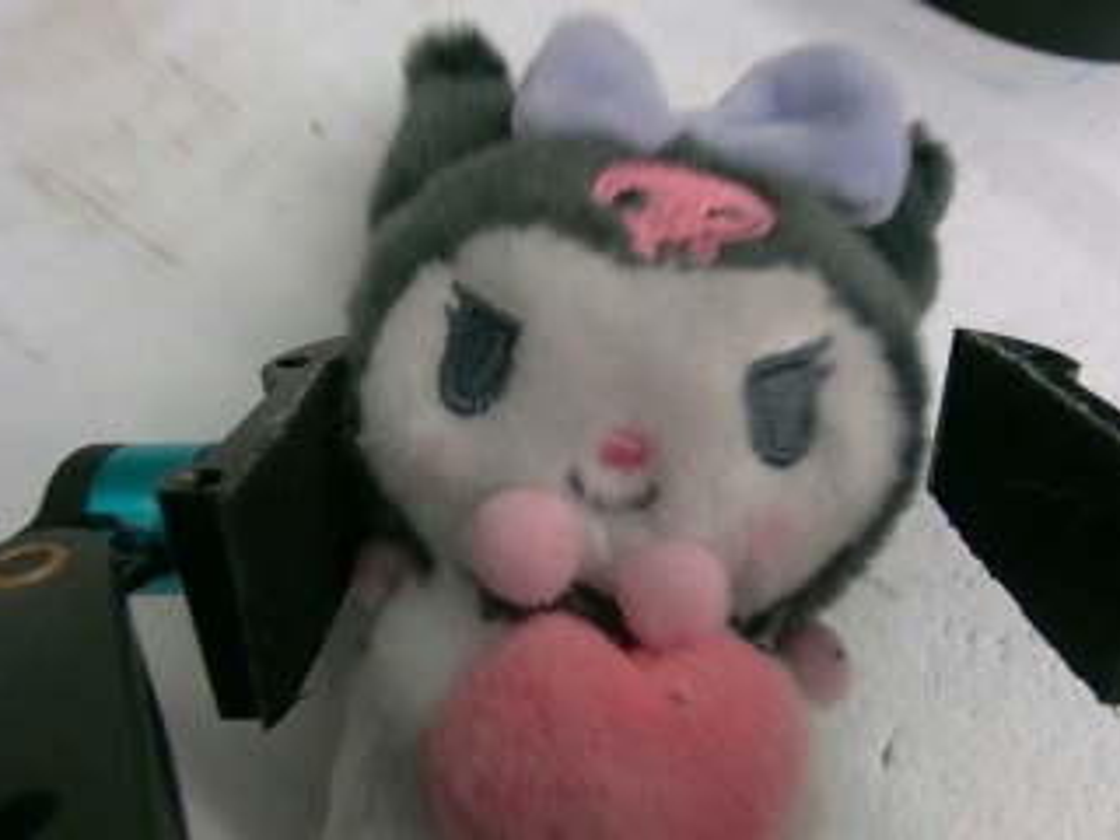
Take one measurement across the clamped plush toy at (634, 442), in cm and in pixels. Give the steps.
Physical span ≈ 6.1 cm
Endpoints: (348, 415), (916, 470)
Span in the image = √((916 - 348)² + (470 - 415)²) = 571 px
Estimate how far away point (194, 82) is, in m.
0.13
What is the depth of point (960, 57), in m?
0.17
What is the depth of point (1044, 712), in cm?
11.9
